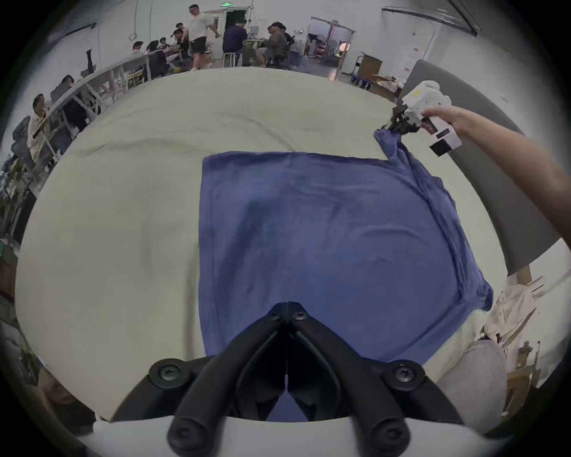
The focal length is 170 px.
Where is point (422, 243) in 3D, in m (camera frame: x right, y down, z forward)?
(0.232, 0.025, 0.225)

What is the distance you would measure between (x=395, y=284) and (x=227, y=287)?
0.201m

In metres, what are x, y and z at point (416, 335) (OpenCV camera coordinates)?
(0.172, 0.141, 0.150)

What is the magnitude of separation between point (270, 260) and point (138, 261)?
0.154 metres

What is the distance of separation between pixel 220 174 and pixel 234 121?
0.559ft

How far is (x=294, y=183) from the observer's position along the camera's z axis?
0.760 feet

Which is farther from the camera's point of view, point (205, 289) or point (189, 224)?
point (189, 224)

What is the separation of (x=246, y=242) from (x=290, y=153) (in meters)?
0.172

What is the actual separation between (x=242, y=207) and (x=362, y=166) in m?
0.241

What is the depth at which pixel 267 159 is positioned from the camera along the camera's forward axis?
24.9cm

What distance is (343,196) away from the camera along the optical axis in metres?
0.236

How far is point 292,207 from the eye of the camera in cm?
21.1

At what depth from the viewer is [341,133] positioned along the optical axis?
346 mm

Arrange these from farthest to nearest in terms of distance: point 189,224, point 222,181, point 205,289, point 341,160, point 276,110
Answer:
point 276,110 → point 341,160 → point 222,181 → point 189,224 → point 205,289

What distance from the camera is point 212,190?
20.4 cm

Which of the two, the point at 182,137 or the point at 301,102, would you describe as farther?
the point at 301,102

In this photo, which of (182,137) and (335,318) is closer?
(335,318)

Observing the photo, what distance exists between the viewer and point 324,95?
0.510 m

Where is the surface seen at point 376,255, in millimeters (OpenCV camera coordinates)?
(118, 34, 198)

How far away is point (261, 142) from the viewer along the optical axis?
0.272m

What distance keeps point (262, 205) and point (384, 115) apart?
0.765 meters

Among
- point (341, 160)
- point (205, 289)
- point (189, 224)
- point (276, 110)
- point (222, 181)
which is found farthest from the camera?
point (276, 110)

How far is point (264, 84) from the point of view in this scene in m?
0.481
